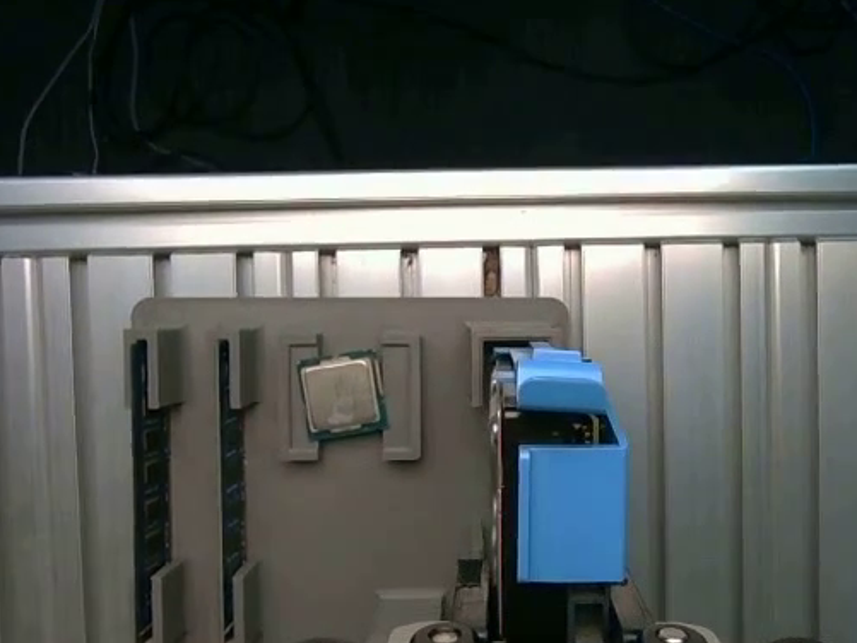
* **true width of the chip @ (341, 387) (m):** 0.036
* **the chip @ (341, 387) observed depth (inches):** 12.3
